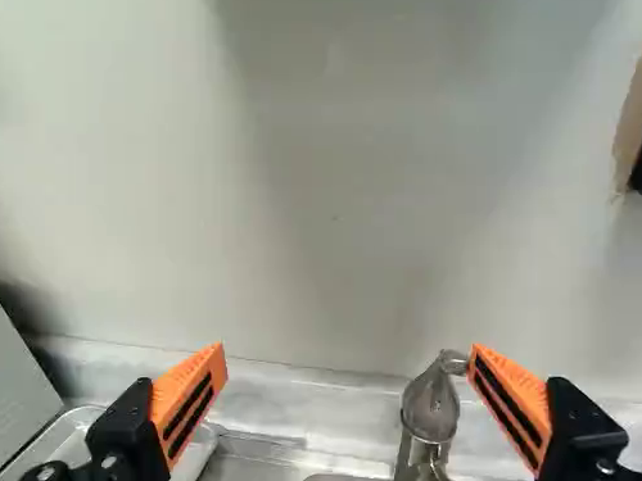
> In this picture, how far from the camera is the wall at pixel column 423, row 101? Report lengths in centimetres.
24.5 centimetres.
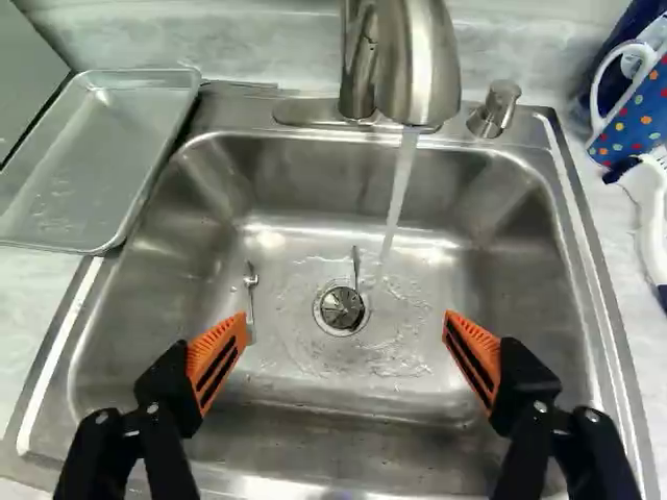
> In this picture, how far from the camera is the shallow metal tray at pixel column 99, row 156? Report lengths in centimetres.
34.8 centimetres.
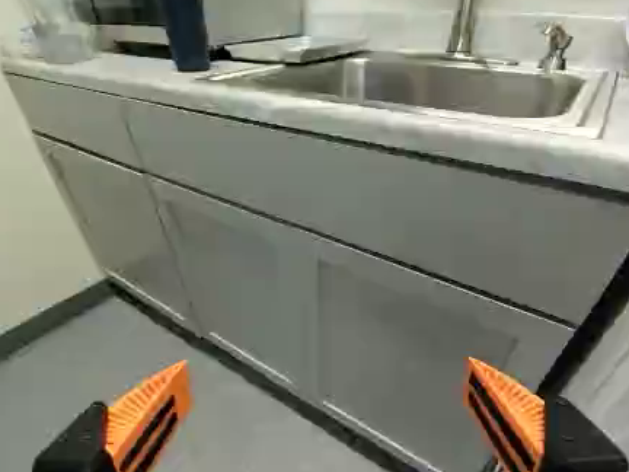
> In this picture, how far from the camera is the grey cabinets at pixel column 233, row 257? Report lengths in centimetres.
77.6 centimetres.
